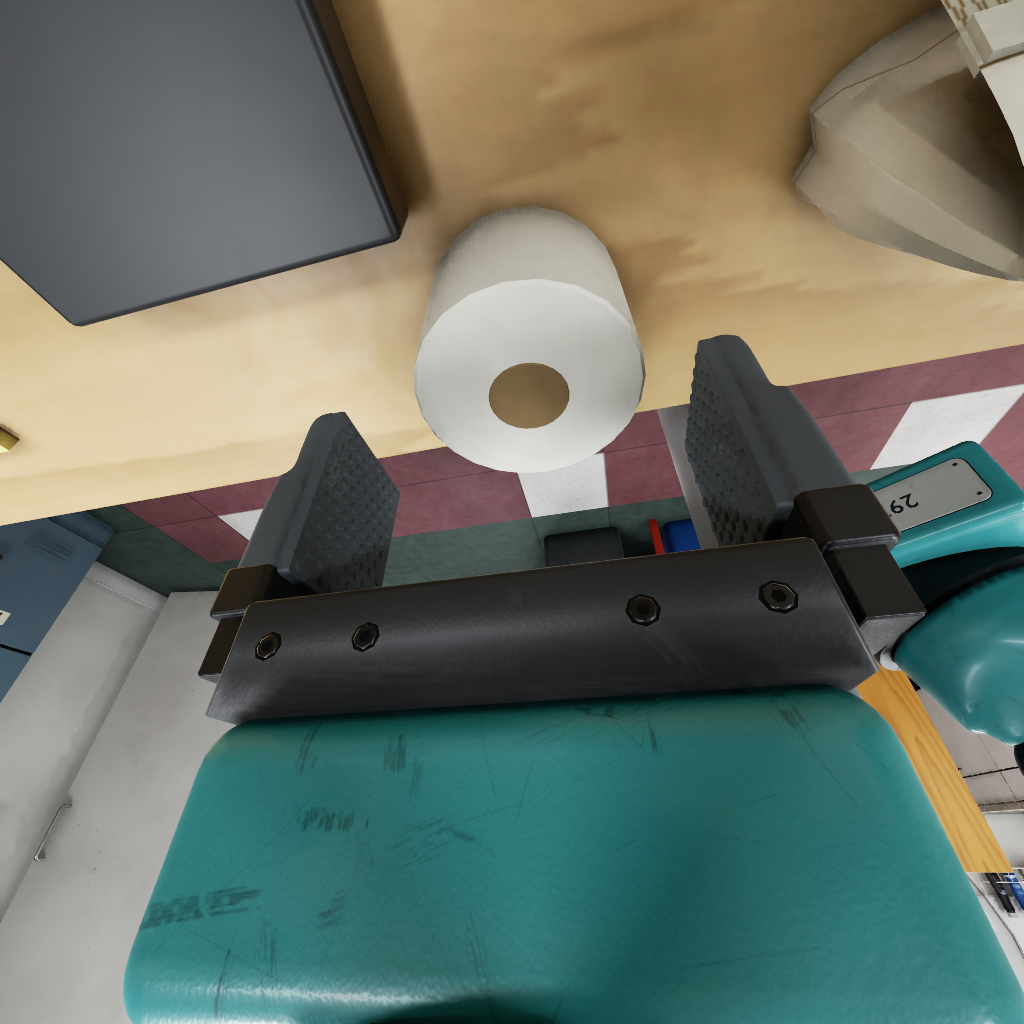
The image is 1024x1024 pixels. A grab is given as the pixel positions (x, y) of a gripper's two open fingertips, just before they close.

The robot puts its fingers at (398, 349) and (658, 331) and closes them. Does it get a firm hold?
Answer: Yes

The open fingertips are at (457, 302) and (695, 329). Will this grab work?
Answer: No

